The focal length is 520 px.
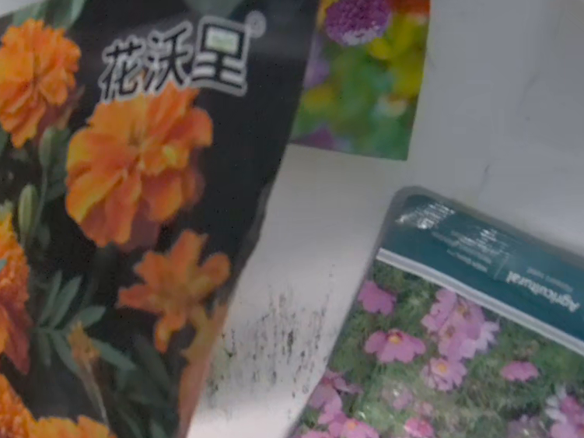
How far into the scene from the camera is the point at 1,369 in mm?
97

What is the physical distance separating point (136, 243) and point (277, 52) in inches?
1.51

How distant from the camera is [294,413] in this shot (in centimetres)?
20.2

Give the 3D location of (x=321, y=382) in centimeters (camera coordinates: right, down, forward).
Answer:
(1.0, 5.7, 20.4)

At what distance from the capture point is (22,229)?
4.01 inches

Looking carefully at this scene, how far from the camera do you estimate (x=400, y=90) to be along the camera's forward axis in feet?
0.669

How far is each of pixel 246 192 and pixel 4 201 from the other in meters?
0.056

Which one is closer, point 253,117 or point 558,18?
point 253,117

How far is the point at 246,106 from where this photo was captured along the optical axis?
0.314 feet

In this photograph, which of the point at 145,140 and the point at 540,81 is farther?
the point at 540,81

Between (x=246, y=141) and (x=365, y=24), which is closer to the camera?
(x=246, y=141)

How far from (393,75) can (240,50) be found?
115mm

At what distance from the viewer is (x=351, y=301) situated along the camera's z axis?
209mm

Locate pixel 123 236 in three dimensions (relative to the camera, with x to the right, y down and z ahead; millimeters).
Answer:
(-30, 2, 91)

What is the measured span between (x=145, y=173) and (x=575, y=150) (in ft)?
0.571

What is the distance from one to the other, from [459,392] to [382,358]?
0.089 feet

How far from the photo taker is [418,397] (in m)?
0.205

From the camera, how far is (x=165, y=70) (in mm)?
98

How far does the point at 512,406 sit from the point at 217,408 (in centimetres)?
10.0

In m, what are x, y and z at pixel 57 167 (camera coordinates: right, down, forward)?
(-0.047, -0.011, 0.101)

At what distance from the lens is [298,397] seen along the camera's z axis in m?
0.203
